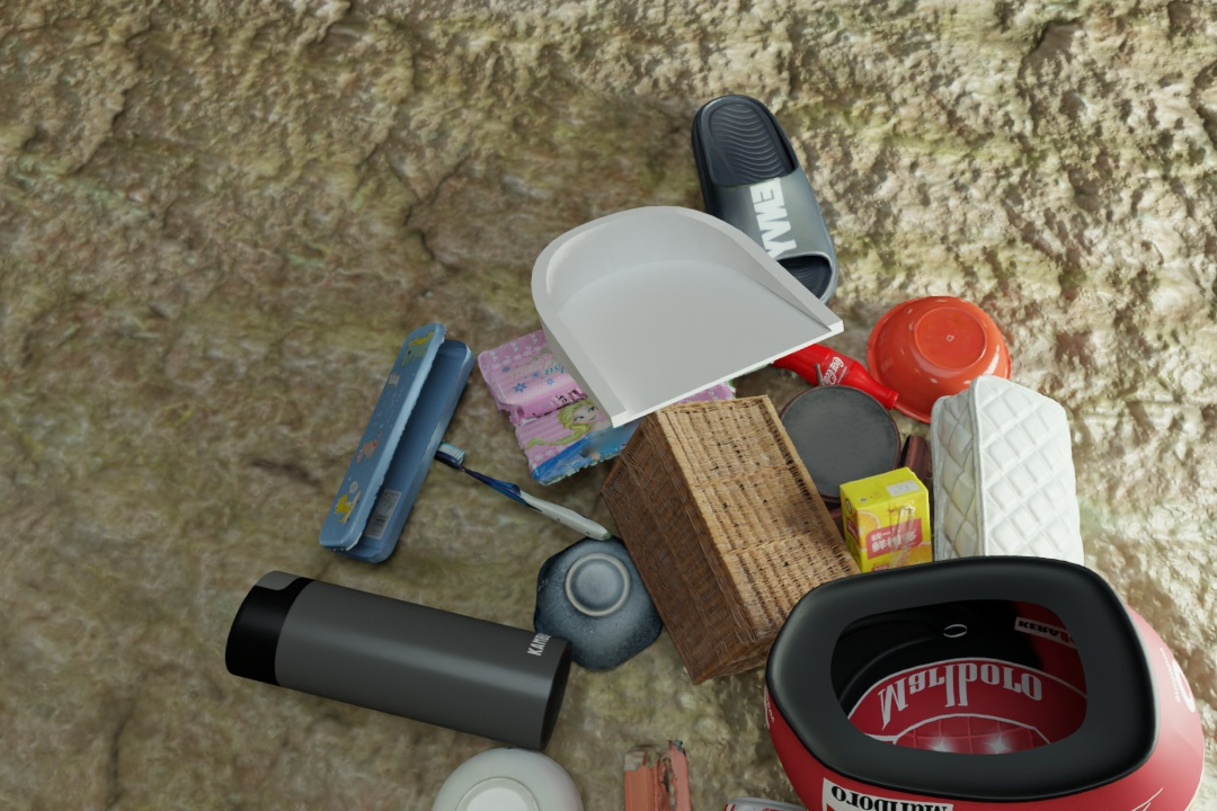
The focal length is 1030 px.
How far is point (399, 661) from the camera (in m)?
0.736
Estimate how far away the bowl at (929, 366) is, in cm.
91.4
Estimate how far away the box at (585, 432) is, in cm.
87.6
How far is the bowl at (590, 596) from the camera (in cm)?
81.4
